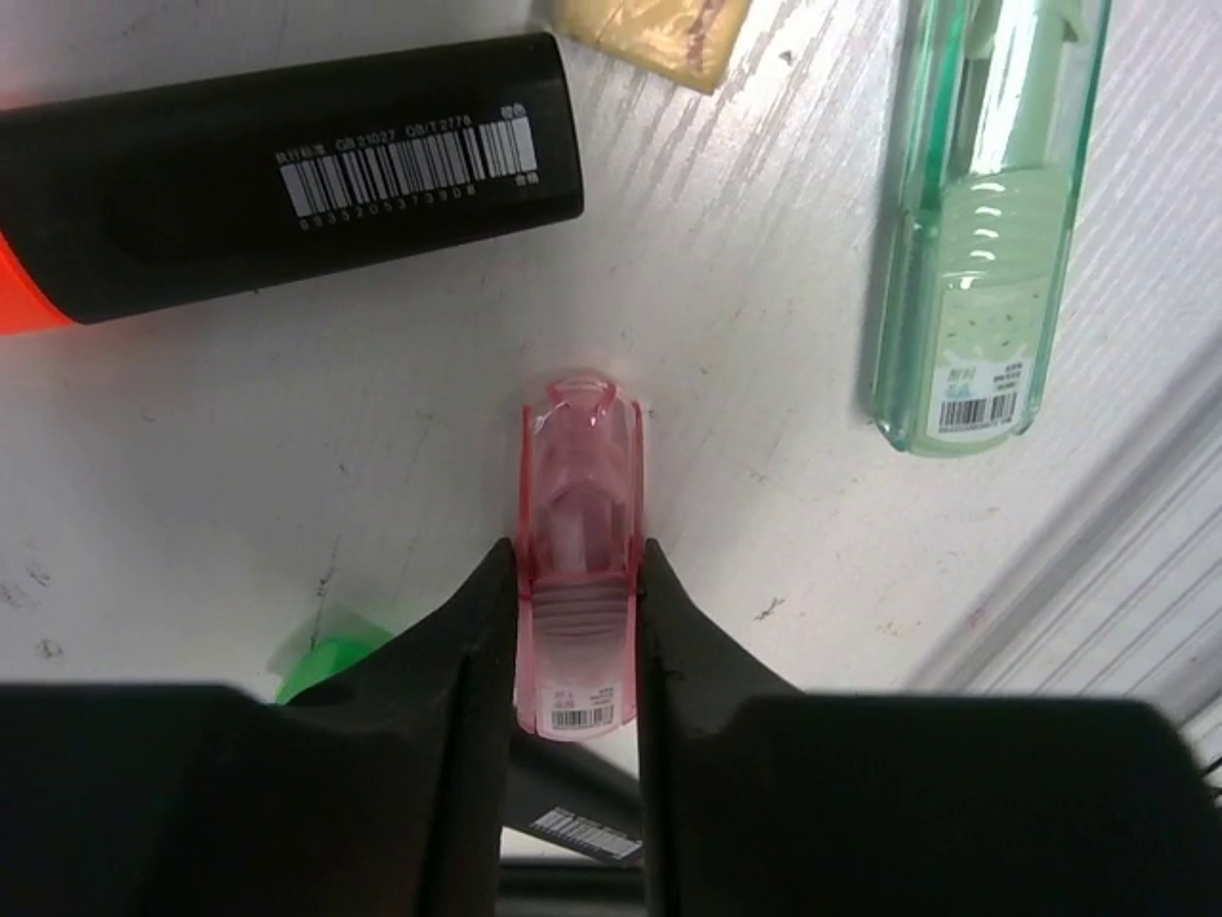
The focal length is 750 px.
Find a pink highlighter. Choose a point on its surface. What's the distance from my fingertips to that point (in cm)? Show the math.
Where the fingertips would meet: pixel (579, 553), depth ≈ 14.9 cm
Pink highlighter: pixel (583, 447), depth ≈ 12.9 cm
Ahead = object depth − fingertip depth = 12.9 − 14.9 = -2.0 cm
Right of the fingertips ≈ 0.1 cm
Down from the fingertips ≈ -2.0 cm
Distance = √(ahead² + right² + down²) = √((-2.0)² + 0.1² + (-2.0)²) = 2.8 cm
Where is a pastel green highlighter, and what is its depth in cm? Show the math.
Location: (999, 85)
Opposite edges: (901, 210), (1070, 236)
Size in pixels = √((1070 − 901)² + (236 − 210)²) = 171 px
True size ≈ 2.4 cm
Distance from the camera = focal length × true size ÷ size in pixels = 750 × 2.4 ÷ 171 = 10.5 cm
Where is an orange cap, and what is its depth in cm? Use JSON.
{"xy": [27, 310], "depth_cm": 10.0}
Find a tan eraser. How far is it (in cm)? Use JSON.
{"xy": [680, 39], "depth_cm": 9.1}
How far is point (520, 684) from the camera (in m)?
0.143
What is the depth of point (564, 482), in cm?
12.9
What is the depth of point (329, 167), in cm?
9.4
